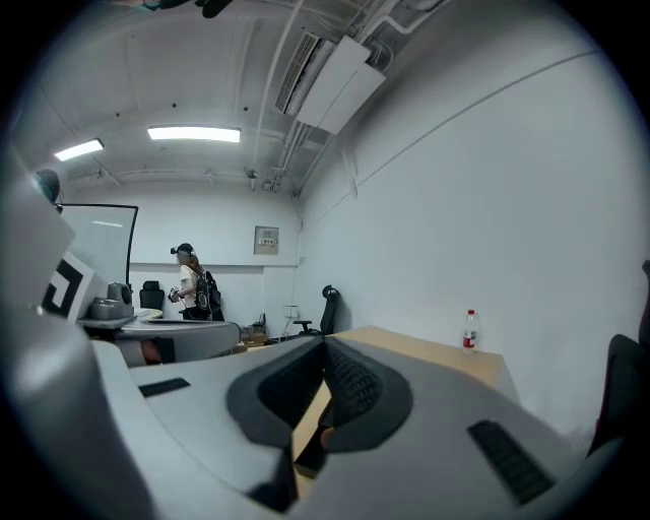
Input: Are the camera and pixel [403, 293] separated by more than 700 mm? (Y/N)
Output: Y
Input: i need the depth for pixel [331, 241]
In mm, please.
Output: Maybe 2042 mm.
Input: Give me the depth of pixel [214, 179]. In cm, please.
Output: About 238.9 cm from the camera.
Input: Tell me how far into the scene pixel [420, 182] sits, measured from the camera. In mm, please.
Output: Depth: 919 mm.
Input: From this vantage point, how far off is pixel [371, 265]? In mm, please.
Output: 1374 mm from the camera.
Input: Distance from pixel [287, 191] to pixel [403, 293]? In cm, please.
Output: Somewhere around 309.0 cm.
